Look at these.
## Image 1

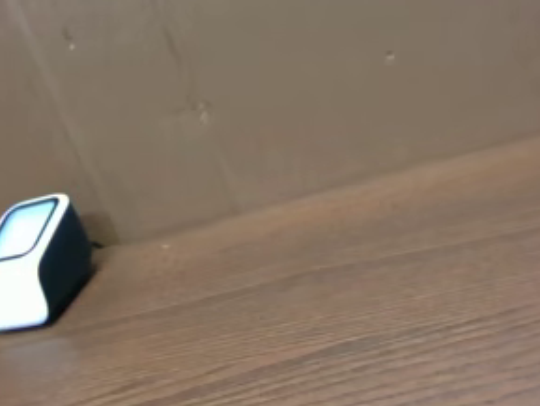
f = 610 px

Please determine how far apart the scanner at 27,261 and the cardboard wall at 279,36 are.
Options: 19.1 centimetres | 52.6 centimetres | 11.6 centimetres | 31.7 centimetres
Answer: 31.7 centimetres
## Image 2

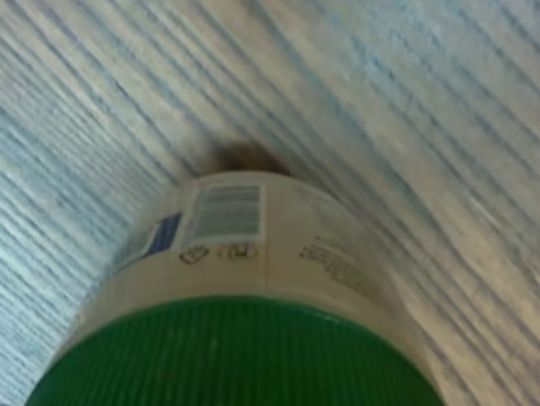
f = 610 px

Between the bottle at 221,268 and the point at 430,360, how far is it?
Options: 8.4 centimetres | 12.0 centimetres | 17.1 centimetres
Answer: 12.0 centimetres
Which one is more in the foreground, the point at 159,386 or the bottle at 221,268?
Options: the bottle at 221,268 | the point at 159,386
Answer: the point at 159,386
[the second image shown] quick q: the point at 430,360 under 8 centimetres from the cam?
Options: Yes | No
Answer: No
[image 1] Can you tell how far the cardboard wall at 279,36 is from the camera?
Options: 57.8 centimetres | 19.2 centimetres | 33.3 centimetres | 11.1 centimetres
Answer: 57.8 centimetres
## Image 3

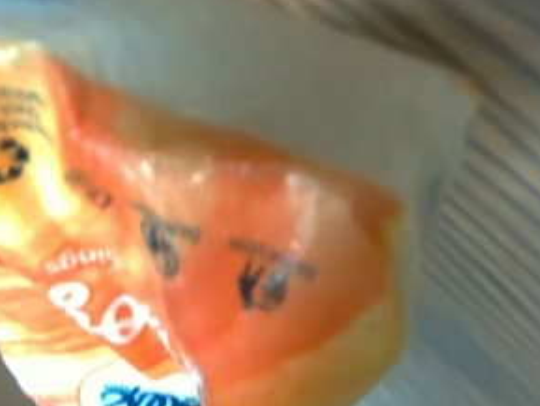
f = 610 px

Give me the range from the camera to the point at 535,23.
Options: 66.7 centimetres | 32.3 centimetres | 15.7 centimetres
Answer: 15.7 centimetres
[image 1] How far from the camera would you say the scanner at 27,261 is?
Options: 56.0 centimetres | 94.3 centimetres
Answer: 56.0 centimetres
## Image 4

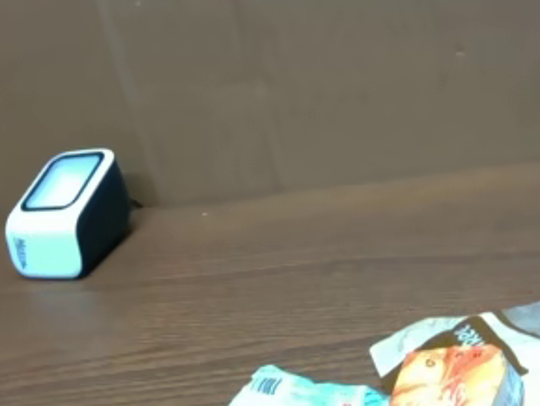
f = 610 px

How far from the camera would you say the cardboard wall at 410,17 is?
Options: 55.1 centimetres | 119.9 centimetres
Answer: 55.1 centimetres
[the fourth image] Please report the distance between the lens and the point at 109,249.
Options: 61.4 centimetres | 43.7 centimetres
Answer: 61.4 centimetres
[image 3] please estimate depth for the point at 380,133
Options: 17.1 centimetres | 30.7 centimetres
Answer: 17.1 centimetres
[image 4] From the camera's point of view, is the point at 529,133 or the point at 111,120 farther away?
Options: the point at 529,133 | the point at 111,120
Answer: the point at 111,120
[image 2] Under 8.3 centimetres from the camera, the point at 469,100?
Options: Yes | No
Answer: No
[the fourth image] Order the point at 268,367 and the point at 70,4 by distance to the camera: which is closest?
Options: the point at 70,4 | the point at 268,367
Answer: the point at 268,367
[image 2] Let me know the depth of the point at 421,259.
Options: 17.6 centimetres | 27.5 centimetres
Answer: 17.6 centimetres
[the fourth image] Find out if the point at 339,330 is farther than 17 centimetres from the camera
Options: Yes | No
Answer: Yes
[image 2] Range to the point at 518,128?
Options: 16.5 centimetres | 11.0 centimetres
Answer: 16.5 centimetres
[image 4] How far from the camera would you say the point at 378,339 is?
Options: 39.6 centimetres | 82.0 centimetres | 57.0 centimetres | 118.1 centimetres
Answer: 39.6 centimetres
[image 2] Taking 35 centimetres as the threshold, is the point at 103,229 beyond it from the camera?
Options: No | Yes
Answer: No
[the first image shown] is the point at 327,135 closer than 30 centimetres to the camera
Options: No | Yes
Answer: No
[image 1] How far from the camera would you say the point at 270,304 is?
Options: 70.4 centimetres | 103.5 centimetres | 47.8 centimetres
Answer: 47.8 centimetres
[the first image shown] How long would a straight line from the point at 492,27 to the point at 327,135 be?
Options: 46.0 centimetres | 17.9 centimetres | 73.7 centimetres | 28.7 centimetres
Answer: 17.9 centimetres
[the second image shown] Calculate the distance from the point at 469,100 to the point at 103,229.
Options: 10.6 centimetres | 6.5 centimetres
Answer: 10.6 centimetres
